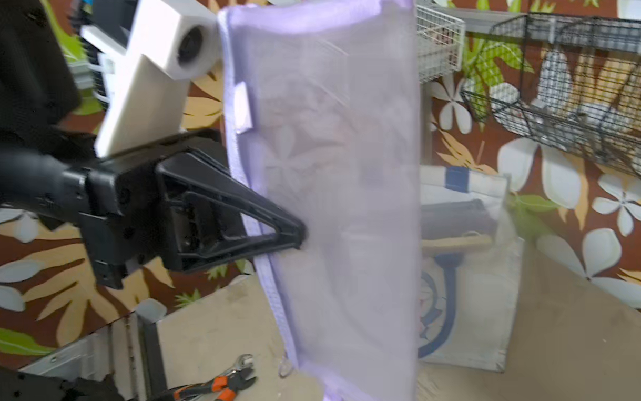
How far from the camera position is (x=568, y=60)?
1.710 feet

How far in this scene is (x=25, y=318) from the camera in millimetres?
678

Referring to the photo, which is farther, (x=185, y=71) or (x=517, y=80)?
(x=517, y=80)

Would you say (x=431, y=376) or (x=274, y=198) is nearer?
(x=274, y=198)

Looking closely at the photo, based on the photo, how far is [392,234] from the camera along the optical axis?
0.173 metres

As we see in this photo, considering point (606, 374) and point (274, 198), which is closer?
point (274, 198)

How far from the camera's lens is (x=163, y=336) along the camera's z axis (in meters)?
0.694

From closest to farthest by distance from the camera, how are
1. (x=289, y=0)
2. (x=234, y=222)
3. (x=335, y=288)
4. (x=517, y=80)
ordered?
(x=335, y=288)
(x=234, y=222)
(x=517, y=80)
(x=289, y=0)

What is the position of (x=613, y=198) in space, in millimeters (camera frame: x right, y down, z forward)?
(484, -6, 514)

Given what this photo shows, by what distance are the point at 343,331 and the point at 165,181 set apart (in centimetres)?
12.9

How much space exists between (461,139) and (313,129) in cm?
70.7

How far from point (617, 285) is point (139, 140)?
0.727 metres

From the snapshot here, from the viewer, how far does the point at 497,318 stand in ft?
1.447

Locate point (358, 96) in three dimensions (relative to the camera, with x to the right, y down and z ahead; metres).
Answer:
(0.019, -0.043, 0.166)

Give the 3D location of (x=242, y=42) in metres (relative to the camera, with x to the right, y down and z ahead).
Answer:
(-0.036, -0.071, 0.190)

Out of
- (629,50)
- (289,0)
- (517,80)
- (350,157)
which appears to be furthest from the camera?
(289,0)

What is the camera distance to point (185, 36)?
0.187 meters

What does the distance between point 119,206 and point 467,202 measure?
46.2cm

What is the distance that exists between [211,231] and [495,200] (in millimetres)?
409

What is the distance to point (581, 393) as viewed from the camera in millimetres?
424

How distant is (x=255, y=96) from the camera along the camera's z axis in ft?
0.649

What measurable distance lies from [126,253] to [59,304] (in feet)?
2.007

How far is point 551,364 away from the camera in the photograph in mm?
468
